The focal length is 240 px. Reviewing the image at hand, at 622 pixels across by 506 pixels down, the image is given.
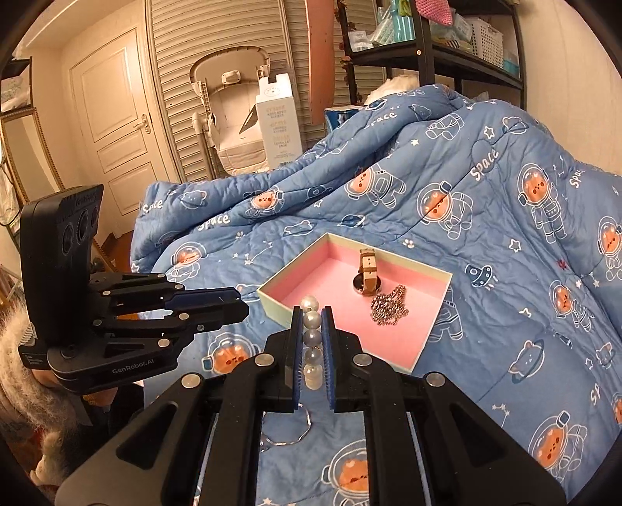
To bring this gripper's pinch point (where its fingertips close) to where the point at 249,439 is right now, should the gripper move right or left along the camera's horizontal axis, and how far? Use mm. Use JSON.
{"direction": "left", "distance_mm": 16}

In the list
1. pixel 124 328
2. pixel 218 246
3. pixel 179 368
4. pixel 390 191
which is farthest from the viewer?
pixel 218 246

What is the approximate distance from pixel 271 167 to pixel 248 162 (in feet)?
2.071

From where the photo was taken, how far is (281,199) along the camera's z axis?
0.467 metres

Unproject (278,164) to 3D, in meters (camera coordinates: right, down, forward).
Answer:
(-0.101, -0.273, 0.711)

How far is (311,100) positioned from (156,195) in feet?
1.975

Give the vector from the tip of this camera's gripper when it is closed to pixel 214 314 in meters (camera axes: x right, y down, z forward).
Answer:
(-0.066, 0.006, 0.020)

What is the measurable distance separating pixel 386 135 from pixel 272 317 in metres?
0.396

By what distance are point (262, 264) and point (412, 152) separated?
314 mm

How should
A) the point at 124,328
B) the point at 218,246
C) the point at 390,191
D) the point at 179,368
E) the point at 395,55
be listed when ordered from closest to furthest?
the point at 124,328 < the point at 179,368 < the point at 390,191 < the point at 218,246 < the point at 395,55

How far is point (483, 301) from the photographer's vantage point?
0.883 ft

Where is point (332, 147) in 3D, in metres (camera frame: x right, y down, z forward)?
(0.054, -0.249, 0.534)

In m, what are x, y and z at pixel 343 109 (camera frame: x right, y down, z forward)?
(0.093, -0.400, 0.586)

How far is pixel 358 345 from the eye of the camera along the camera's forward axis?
92 millimetres

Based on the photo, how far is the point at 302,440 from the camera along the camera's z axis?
0.586 ft

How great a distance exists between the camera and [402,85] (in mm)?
610

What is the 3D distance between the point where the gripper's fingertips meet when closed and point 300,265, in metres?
0.212

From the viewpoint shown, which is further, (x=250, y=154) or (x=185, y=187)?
(x=250, y=154)

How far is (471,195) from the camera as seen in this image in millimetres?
326

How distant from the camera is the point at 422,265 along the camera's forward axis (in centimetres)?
28.6

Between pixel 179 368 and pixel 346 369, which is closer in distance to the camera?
pixel 346 369

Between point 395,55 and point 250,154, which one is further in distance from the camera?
point 250,154

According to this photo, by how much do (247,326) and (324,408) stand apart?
0.148 m

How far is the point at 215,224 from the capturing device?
1.522 ft

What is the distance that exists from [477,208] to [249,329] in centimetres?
40.2

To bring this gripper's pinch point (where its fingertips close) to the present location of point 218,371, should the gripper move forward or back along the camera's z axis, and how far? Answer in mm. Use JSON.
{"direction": "forward", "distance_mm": 114}

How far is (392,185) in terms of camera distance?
1.267 ft
